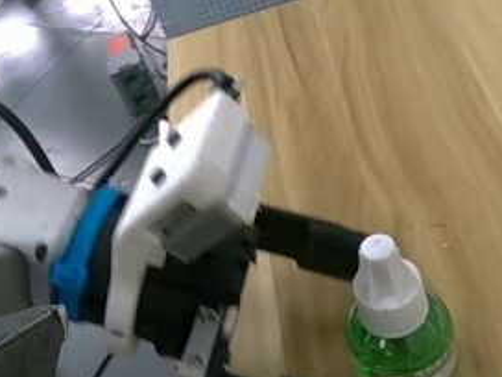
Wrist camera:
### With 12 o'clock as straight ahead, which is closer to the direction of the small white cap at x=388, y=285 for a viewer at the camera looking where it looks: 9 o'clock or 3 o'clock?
3 o'clock

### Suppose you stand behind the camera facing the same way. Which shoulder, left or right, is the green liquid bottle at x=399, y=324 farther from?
left

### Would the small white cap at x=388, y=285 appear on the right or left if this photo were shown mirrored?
left

